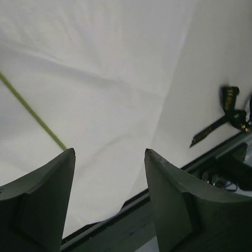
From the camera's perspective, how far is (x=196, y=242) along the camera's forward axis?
0.218 feet

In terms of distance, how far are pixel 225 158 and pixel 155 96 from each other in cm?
33.8

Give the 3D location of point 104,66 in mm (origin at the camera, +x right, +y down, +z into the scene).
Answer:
(-29, -82, 282)

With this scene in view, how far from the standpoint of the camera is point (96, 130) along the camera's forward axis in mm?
311

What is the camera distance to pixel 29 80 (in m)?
0.23

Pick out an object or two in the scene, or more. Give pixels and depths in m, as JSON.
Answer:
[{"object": "paper", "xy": [100, 68], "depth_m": 0.279}]

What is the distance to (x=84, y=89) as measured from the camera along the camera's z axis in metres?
0.28

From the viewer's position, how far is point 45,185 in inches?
3.25

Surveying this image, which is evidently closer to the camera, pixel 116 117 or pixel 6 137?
pixel 6 137

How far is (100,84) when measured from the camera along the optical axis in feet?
0.94

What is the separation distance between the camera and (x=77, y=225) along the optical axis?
1.177ft

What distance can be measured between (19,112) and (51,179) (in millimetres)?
179

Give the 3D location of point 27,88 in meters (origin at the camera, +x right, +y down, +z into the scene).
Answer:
(-0.115, -0.044, 0.234)

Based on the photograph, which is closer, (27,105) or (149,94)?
(27,105)

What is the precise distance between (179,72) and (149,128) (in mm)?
112

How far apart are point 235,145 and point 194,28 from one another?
1.243 ft

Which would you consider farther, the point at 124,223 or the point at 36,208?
the point at 124,223

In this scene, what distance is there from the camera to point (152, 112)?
0.36 metres
